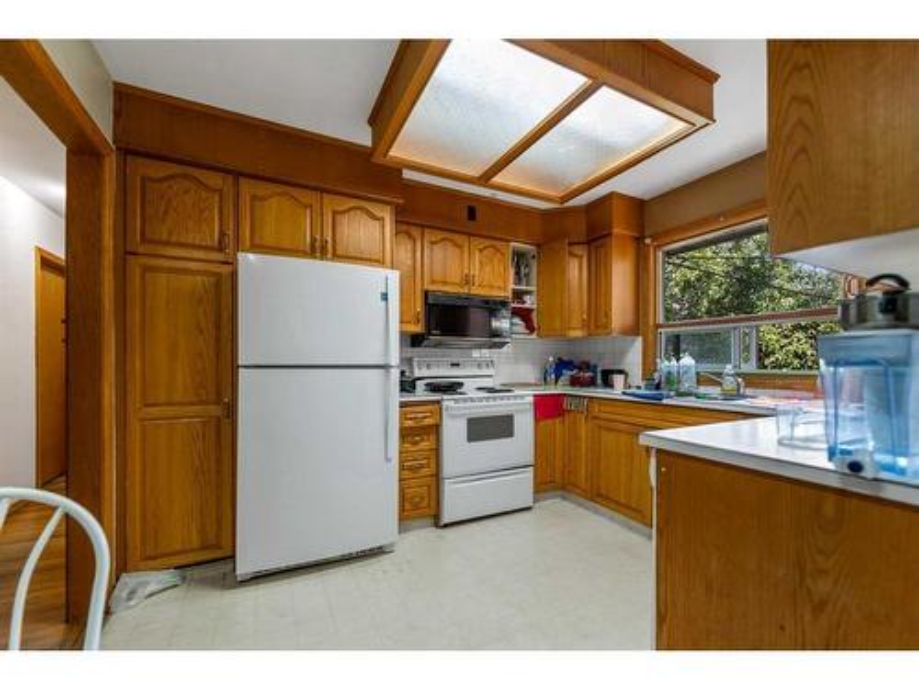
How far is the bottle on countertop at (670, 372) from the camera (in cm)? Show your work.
Opposite edges: (669, 355), (669, 393)
Actual span ≈ 25.9 cm
Span in the image = 393 − 355 = 38 px
Focal length ≈ 430 px
Depth = focal length × actual span ÷ span in the image = 430 × 25.9 ÷ 38 = 293.1 cm
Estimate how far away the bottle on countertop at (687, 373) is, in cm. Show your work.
Opposite edges: (687, 352), (687, 393)
Actual span ≈ 27.0 cm
Span in the image = 393 − 352 = 41 px
Depth = focal length × actual span ÷ span in the image = 430 × 27.0 ÷ 41 = 283.2 cm
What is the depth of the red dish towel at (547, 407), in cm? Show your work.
Opposite edges: (533, 407), (564, 407)
Actual span ≈ 23.0 cm
Span in the image = 564 − 533 = 31 px
Depth = focal length × actual span ÷ span in the image = 430 × 23.0 ÷ 31 = 319.0 cm
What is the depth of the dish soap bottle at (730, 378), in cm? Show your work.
Opposite edges: (731, 364), (731, 396)
Actual span ≈ 19.7 cm
Span in the image = 396 − 364 = 32 px
Depth = focal length × actual span ÷ span in the image = 430 × 19.7 ÷ 32 = 264.7 cm
